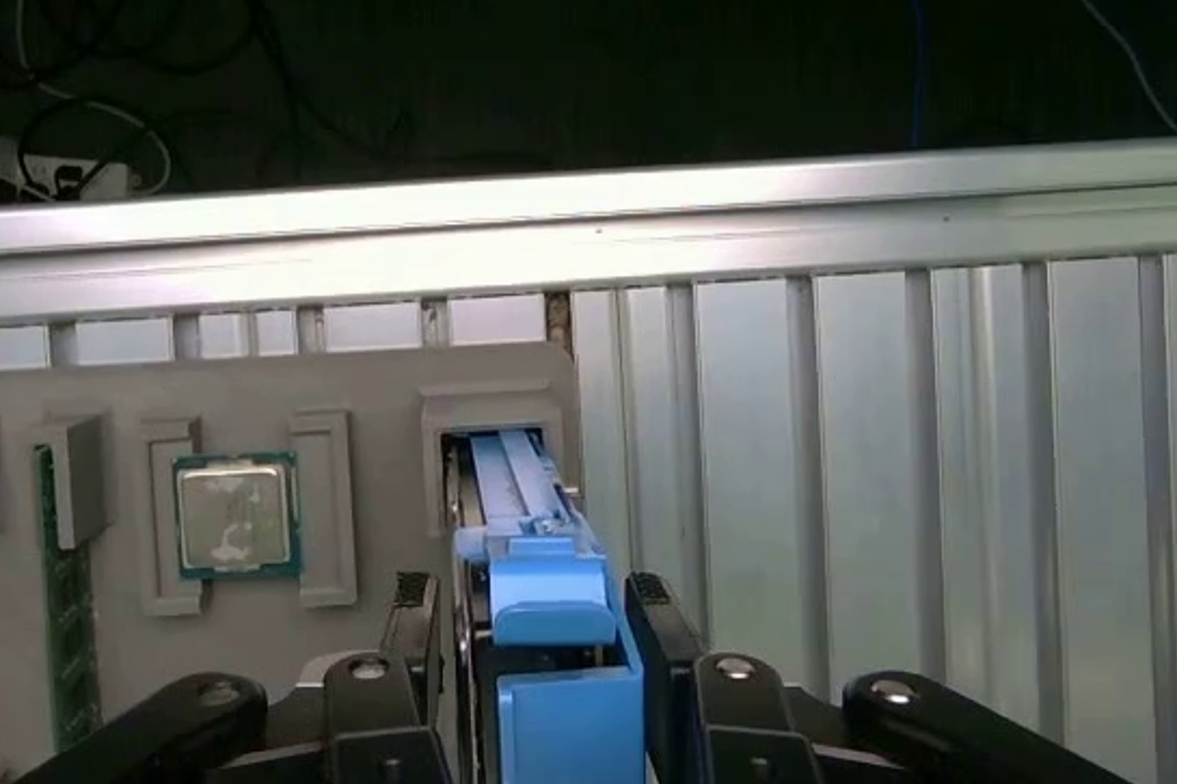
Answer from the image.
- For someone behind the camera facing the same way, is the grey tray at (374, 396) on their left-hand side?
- Yes
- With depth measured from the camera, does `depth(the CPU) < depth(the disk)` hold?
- No
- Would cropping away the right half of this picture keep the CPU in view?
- Yes
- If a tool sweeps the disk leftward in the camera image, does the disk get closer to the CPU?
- Yes
